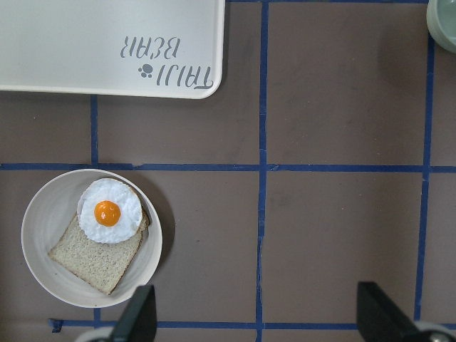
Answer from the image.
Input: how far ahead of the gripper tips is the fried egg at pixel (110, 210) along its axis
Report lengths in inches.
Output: Roughly 11.5in.
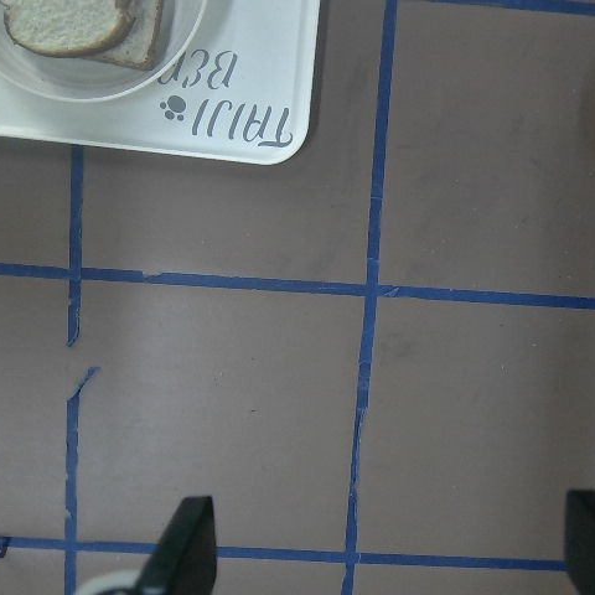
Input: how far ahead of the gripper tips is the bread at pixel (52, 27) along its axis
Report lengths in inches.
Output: Roughly 11.1in.
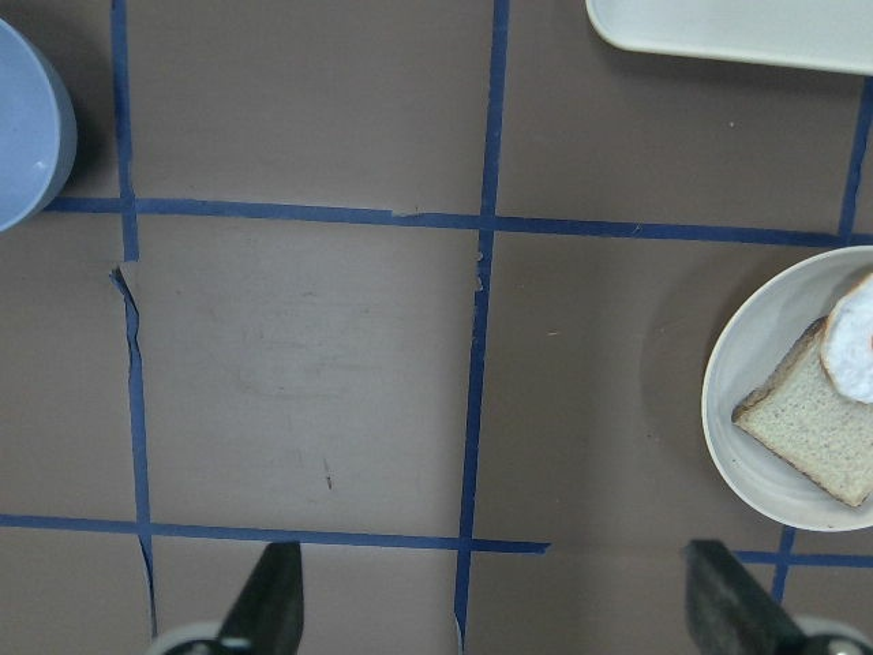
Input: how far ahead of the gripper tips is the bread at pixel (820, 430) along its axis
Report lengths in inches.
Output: Roughly 10.6in.
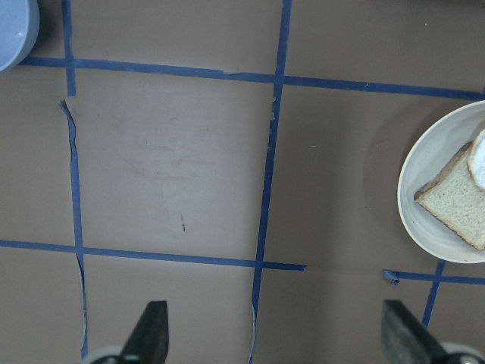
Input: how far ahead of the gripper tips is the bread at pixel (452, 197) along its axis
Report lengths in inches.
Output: Roughly 10.4in.
